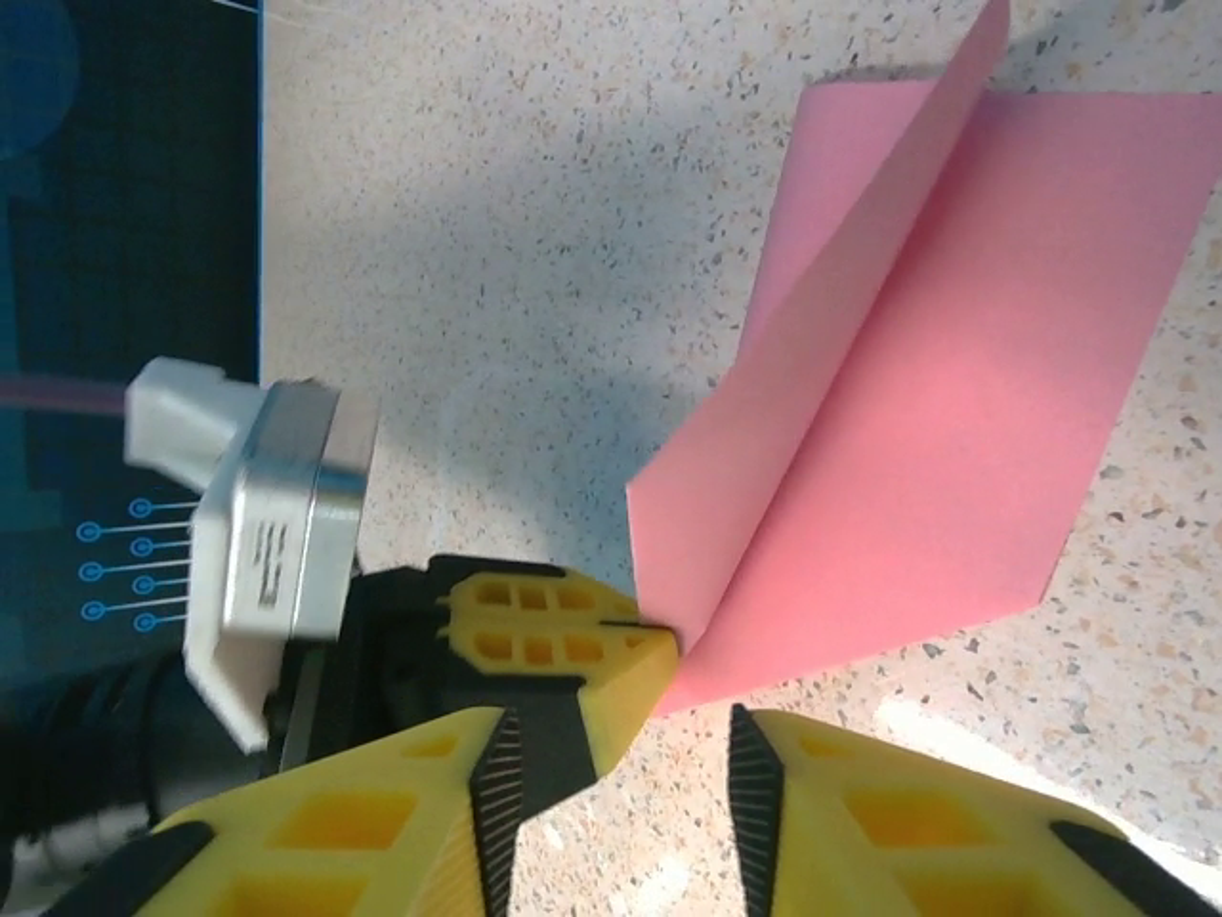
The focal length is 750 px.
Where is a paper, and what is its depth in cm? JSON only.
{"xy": [871, 491], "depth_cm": 17.9}
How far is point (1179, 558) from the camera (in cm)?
13.1
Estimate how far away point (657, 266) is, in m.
0.235
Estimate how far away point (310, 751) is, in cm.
15.6
